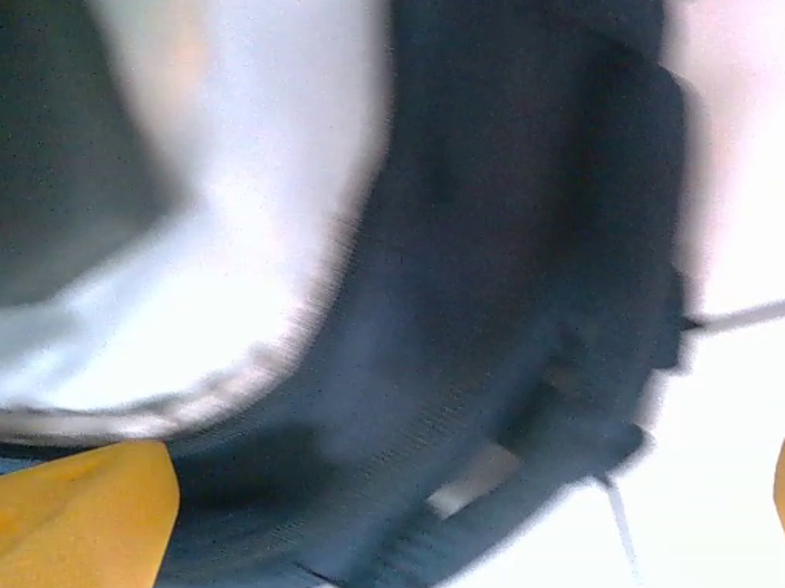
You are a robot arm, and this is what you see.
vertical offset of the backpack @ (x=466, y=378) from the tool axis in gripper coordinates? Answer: down: 2.8 cm
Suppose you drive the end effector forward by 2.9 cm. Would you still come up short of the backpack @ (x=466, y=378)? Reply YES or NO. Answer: YES
